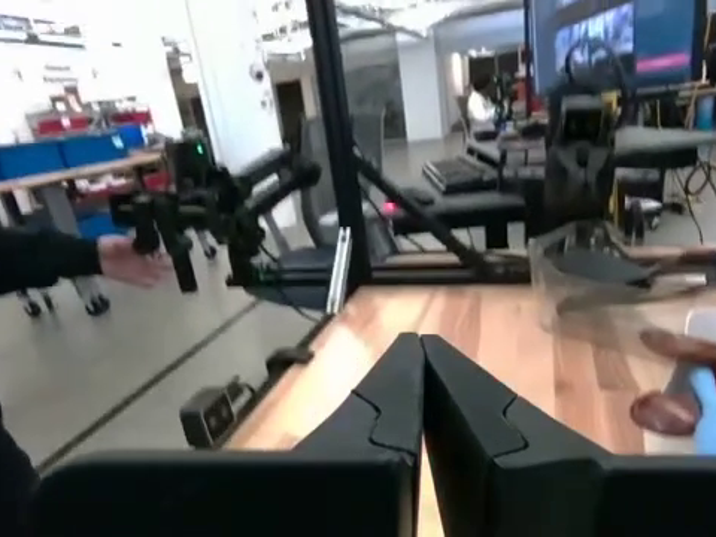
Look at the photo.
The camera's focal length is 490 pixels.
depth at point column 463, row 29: 5.037 m
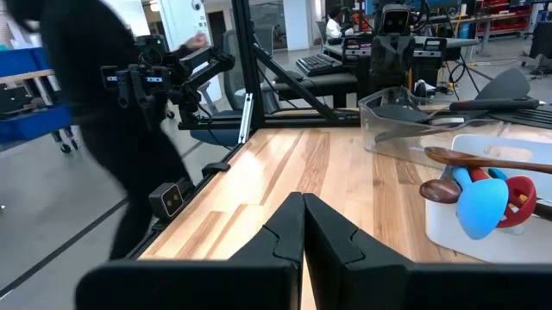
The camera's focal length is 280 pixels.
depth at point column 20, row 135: 2.783 m
